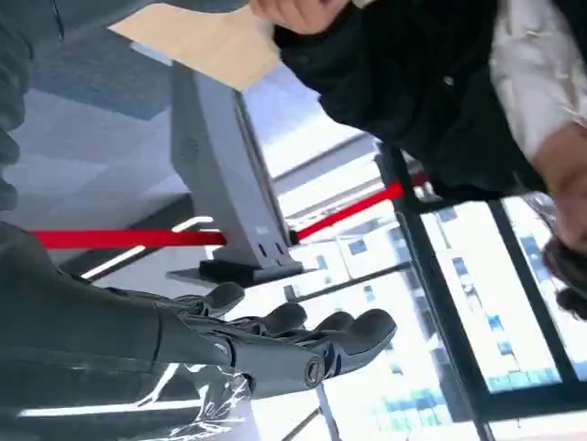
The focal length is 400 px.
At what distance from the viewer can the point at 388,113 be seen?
0.734 meters

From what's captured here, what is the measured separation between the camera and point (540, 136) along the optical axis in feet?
2.219

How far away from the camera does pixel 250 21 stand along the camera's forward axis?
52.9cm

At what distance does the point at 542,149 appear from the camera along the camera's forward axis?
676 mm

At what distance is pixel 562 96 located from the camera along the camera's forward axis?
67.0 centimetres

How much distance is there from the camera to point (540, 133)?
0.676m

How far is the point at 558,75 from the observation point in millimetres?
675

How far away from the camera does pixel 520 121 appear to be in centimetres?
68.9

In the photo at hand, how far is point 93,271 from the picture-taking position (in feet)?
13.622
